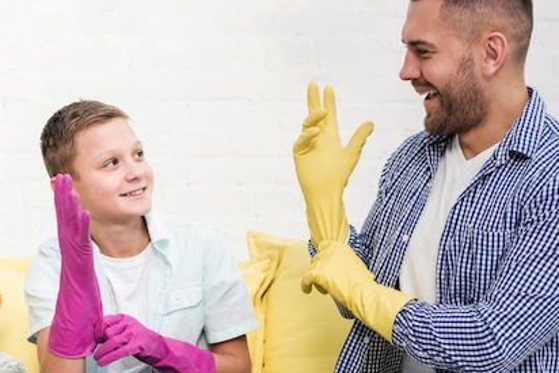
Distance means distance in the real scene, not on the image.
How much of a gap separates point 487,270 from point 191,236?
612mm

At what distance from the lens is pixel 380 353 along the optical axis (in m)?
1.89

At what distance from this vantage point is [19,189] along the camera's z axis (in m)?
2.95

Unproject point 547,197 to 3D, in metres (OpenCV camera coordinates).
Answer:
(0.40, 0.02, 1.67)

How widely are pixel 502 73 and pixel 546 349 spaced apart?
1.49 feet

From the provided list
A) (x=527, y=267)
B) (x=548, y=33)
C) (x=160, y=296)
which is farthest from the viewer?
(x=548, y=33)

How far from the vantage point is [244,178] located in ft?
9.65

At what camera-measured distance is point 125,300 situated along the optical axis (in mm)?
2018

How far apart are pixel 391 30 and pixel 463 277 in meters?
1.30

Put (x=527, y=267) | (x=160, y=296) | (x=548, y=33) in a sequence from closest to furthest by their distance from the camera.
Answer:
(x=527, y=267)
(x=160, y=296)
(x=548, y=33)

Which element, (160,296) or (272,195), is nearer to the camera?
(160,296)

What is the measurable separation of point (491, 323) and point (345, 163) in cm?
45

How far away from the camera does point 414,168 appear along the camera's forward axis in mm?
1950

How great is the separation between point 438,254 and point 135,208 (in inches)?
21.7

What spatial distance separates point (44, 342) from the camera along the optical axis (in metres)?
1.95

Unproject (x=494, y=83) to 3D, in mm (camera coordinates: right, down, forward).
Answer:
(353, -169, 1826)

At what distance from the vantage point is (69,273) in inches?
69.5

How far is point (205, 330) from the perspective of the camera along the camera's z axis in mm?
2059

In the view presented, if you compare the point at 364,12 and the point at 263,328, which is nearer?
the point at 263,328

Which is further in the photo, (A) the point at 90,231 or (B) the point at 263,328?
(B) the point at 263,328

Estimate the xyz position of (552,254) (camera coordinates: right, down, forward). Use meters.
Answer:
(0.40, 0.10, 1.64)

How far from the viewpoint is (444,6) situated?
1816 mm

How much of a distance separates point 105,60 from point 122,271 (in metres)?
1.04
